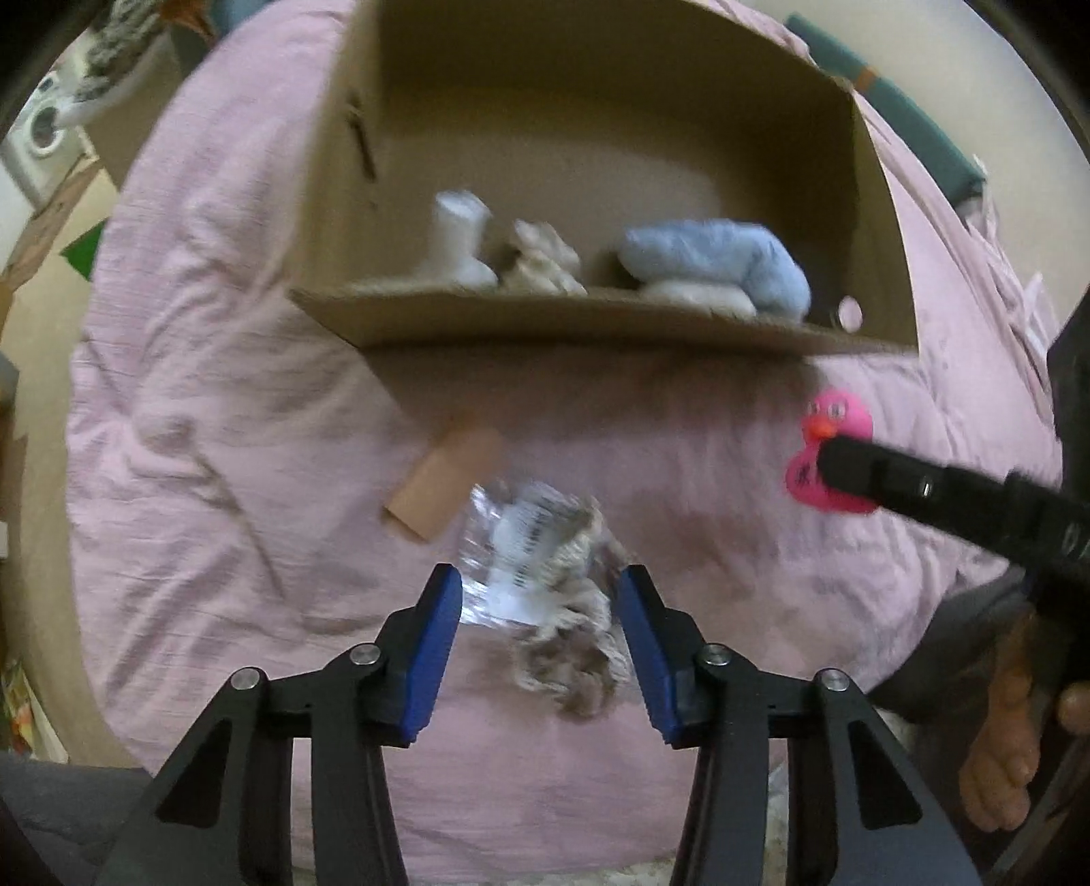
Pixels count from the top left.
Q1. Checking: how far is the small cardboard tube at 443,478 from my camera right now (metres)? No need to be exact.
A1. ~0.16 m

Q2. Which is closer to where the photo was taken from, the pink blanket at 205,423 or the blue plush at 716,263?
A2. The pink blanket

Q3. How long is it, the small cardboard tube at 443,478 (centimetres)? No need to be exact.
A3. ~5 cm

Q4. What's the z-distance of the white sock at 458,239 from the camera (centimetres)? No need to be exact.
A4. ~14 cm

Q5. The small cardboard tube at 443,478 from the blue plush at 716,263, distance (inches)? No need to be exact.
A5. ~6 in

